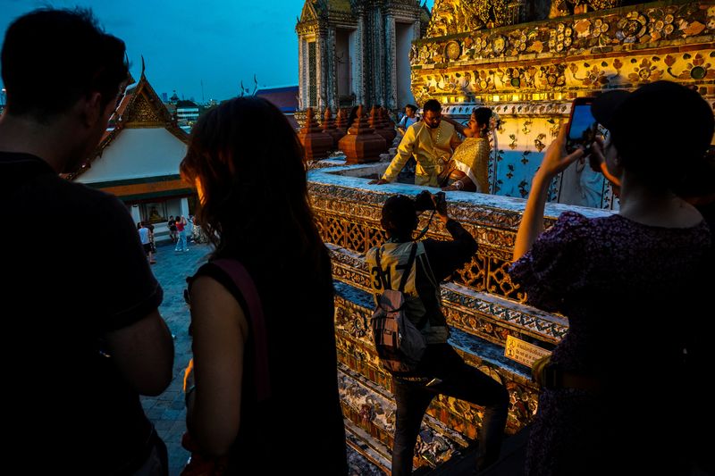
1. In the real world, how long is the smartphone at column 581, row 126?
14 centimeters
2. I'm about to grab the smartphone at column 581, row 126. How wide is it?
8 centimeters
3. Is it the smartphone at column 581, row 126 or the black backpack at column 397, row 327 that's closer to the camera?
the smartphone
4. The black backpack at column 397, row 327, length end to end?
51 centimeters
